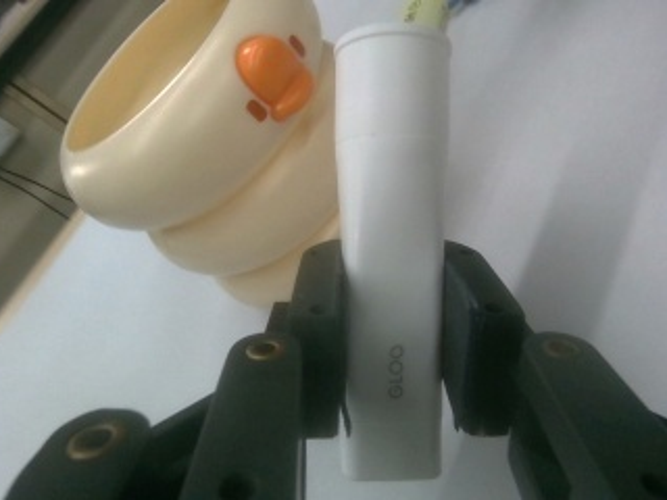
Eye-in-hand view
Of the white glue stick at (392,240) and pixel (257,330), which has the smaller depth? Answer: The white glue stick at (392,240), by the look of it.
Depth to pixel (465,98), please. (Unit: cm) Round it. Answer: That's 20 cm.
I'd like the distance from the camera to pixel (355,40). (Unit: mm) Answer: 89 mm or so.
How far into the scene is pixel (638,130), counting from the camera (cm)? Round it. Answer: The camera is 15 cm from pixel (638,130).
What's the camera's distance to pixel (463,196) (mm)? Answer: Somewhere near 174 mm.
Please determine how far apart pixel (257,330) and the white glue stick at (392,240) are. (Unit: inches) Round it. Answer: I get 5 in.
